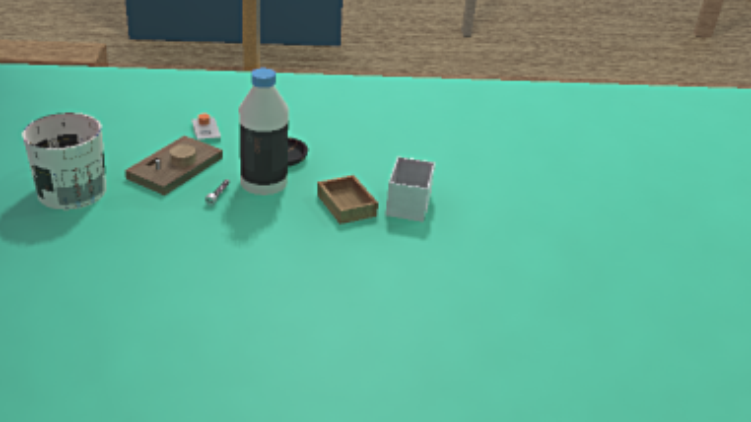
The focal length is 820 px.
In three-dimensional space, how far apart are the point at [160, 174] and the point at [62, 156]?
approximately 14.2 centimeters
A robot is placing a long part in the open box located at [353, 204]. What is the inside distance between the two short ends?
approximately 6.5 centimeters
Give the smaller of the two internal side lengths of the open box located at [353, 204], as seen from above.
approximately 4.5 centimeters
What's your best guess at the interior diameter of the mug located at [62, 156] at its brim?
approximately 9.1 centimeters
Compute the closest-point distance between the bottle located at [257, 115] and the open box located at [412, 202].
approximately 14.1 centimeters
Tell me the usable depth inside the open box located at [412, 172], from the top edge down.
approximately 4.8 centimeters
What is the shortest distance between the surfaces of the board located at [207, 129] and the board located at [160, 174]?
approximately 1.0 centimeters
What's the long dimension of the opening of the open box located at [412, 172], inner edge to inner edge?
approximately 6.4 centimeters
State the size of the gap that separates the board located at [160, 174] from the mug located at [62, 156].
approximately 2.7 centimeters
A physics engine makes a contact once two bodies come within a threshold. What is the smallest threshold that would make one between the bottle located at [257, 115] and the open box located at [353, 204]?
approximately 4.6 centimeters
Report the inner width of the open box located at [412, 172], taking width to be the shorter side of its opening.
approximately 4.7 centimeters
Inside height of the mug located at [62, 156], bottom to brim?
approximately 8.9 centimeters
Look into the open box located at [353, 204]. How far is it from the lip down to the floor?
approximately 1.7 centimeters
